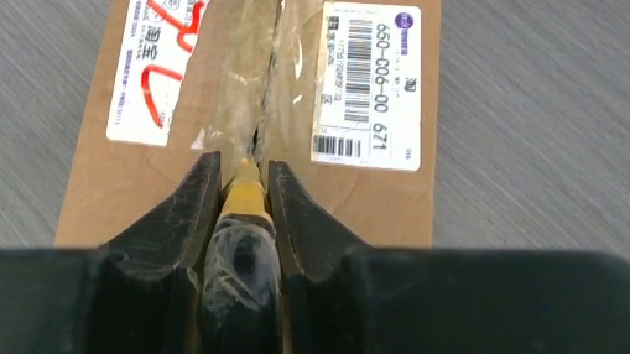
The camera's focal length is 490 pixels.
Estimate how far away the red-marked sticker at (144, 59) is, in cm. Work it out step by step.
True size ≈ 2.9 cm
Edges: (119, 55), (186, 68)
Size in pixels = sqrt((186 - 119)^2 + (68 - 55)^2) = 68 px
Distance from the camera = focal length * true size / size in pixels = 490 * 2.9 / 68 = 20.9 cm
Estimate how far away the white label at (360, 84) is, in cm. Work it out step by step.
True size ≈ 4.5 cm
Edges: (317, 81), (421, 90)
Size in pixels = sqrt((421 - 317)^2 + (90 - 81)^2) = 104 px
Distance from the camera = focal length * true size / size in pixels = 490 * 4.5 / 104 = 21.2 cm
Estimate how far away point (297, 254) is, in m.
0.08
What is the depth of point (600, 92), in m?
0.32
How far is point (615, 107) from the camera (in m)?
0.31
